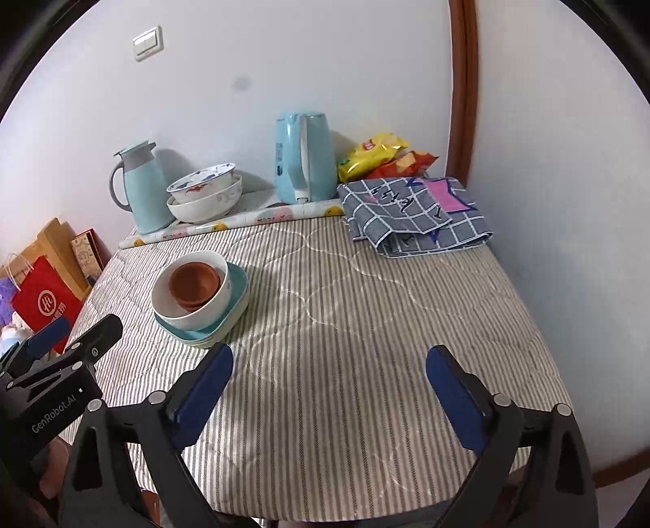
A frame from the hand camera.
Distance from camera to the spot at 393,320: does it exceed 30 in? Return a boolean. False
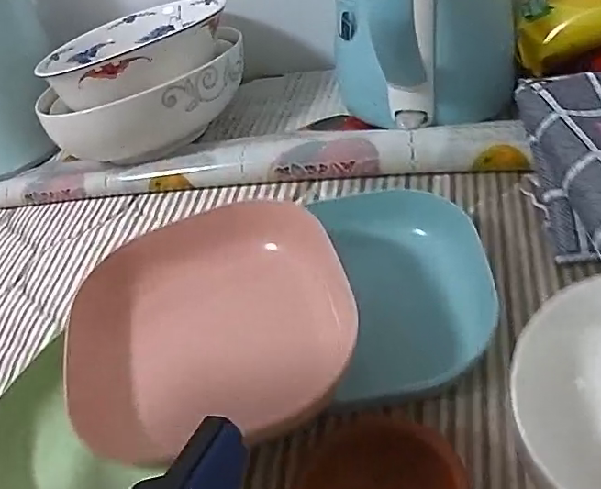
Distance from camera to the spot at 361,171: does it exceed 8 in? Return a boolean. True
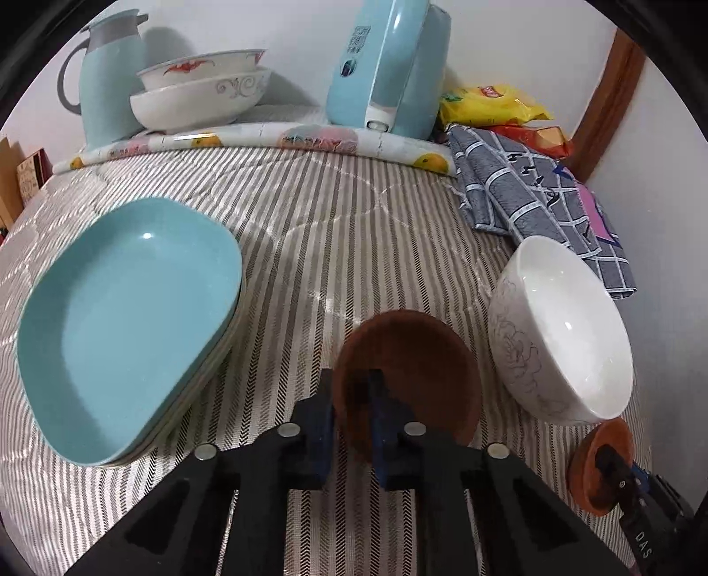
Distance from camera to the spot at 287,119: does it exceed 21 in? Return a boolean. False
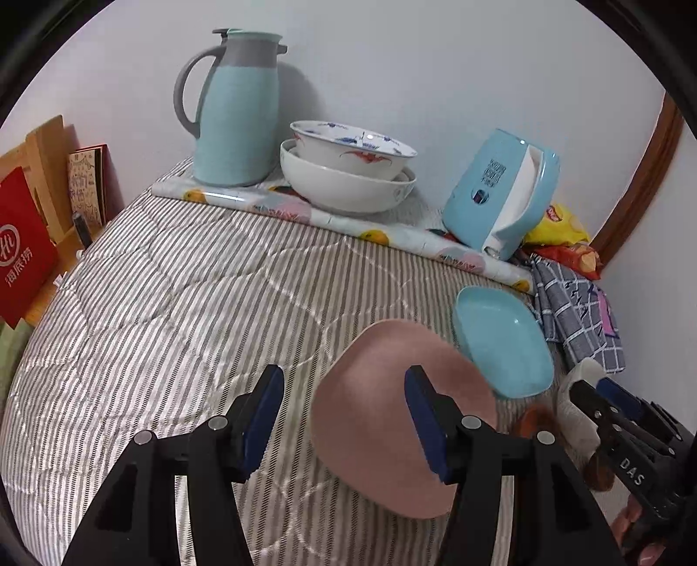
Distance from camera to the spot at 281,426: does it exceed 10 in? Return a boolean. False
